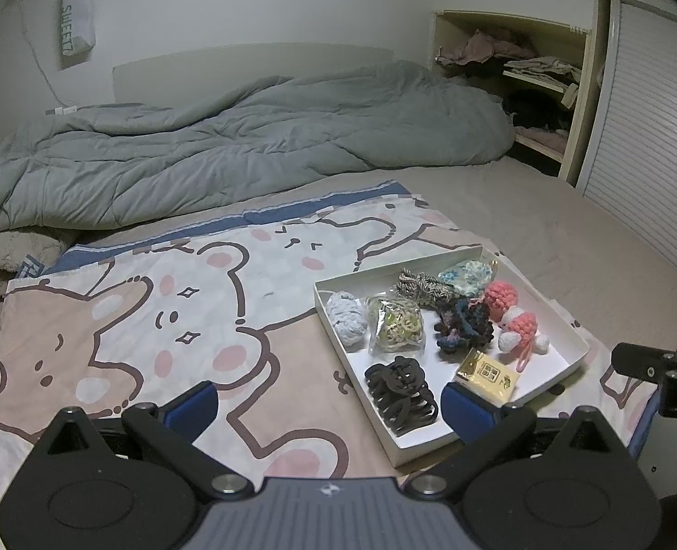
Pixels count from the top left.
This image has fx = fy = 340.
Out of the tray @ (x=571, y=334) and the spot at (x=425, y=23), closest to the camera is the tray @ (x=571, y=334).
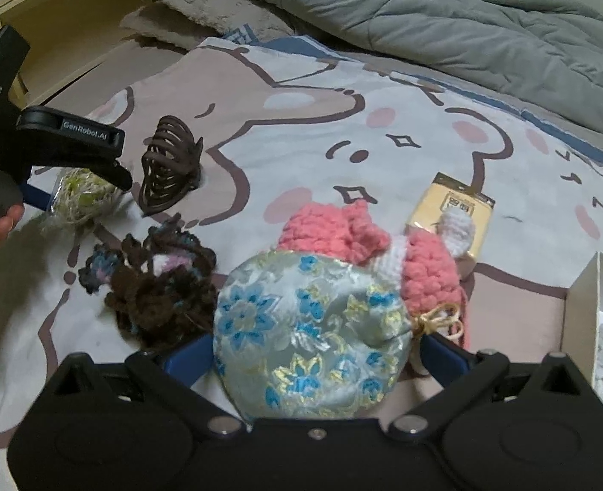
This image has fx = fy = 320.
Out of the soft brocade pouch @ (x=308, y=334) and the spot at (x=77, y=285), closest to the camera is the soft brocade pouch @ (x=308, y=334).
